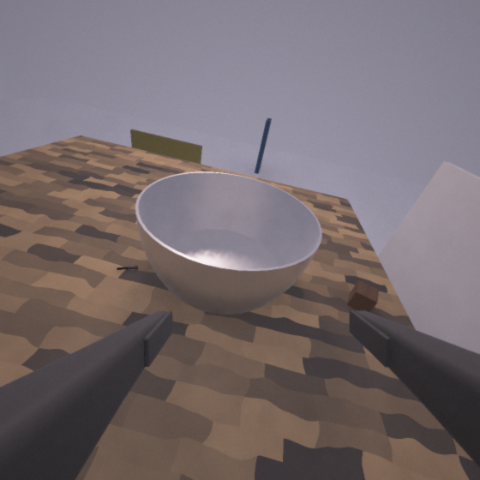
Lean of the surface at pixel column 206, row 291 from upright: 9°
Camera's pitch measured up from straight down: 54°
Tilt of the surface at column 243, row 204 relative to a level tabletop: 78°
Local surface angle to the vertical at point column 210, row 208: 18°
